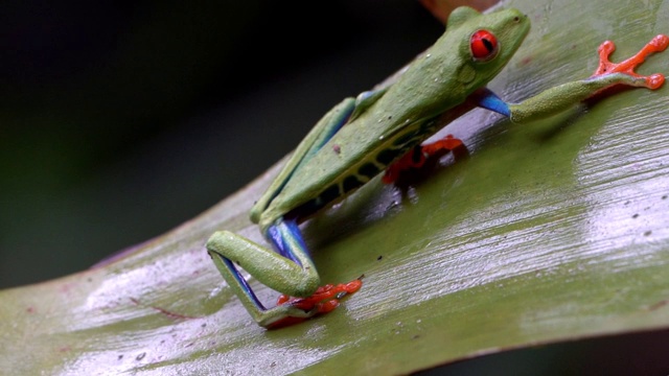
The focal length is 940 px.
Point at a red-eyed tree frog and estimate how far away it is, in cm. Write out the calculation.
Position in the image: (385, 145)
Opposite edges: (222, 274), (664, 36)
Apparent span = √((664 − 222)² + (274 − 36)²) = 502 px
True span ≈ 8.0 cm
Depth = focal length × true span / apparent span = 940 × 8.0 / 502 = 15.0 cm
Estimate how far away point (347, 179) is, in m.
0.155
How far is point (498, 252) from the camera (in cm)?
12.5
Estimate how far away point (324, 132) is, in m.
0.165
